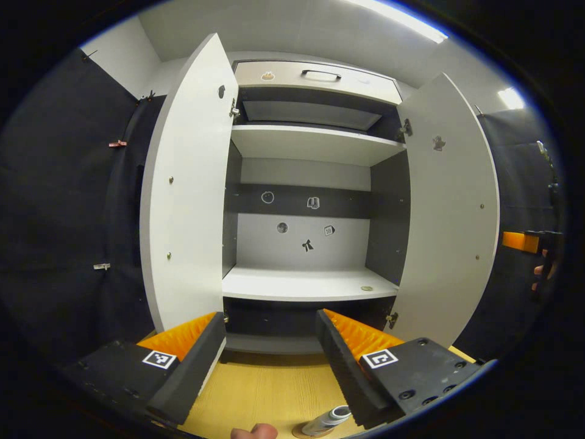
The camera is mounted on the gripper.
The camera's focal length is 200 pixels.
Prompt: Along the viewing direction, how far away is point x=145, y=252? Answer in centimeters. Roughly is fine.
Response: around 16 centimeters

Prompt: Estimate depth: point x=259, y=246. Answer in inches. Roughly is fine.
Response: around 25 inches

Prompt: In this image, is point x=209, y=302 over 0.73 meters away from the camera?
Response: nope

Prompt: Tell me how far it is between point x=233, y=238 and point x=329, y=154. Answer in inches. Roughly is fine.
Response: around 17 inches

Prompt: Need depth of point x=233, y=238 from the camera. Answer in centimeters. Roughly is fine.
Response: around 57 centimeters

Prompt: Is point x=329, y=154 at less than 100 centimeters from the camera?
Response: yep

